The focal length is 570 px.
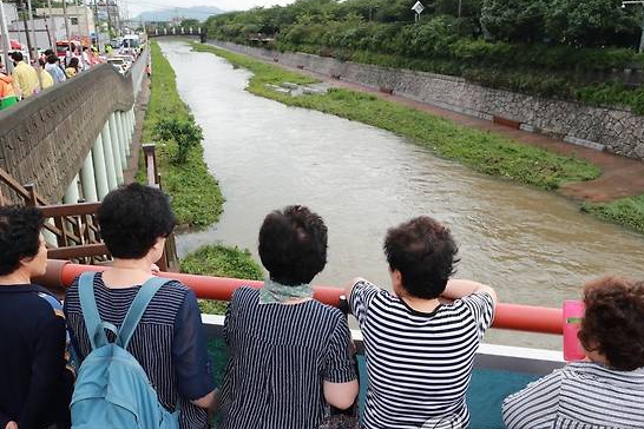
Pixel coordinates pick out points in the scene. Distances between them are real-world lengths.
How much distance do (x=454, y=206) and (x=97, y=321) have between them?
1282 centimetres

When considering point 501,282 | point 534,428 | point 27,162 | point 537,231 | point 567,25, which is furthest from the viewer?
point 567,25

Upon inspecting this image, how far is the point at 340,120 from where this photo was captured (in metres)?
25.6

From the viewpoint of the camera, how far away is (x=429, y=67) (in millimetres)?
27977

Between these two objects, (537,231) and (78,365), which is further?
(537,231)

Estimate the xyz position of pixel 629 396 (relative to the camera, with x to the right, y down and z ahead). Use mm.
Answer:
(747, 444, 1399)

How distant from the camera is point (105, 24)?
78.6m

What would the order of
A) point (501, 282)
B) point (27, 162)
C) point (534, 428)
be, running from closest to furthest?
point (534, 428) → point (27, 162) → point (501, 282)

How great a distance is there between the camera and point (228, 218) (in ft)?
42.5

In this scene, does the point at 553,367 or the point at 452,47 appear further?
the point at 452,47

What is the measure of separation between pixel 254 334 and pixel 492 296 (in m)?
0.69

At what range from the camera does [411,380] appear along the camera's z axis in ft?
5.01

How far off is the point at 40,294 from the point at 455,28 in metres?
27.6

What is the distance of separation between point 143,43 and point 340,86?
45.2 metres

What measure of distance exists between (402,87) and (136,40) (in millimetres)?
39322

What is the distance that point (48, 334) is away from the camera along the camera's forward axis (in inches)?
66.0

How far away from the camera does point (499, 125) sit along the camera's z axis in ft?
72.0

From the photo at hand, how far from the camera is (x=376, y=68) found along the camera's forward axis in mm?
33697

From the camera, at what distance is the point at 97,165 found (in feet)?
45.8

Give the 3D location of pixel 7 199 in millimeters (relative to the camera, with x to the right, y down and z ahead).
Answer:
(-2773, -130, 5022)

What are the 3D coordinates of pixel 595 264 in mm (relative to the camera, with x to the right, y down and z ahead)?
(4893, 901, 10354)

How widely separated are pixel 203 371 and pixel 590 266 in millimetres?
10061

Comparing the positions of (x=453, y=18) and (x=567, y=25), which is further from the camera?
(x=453, y=18)
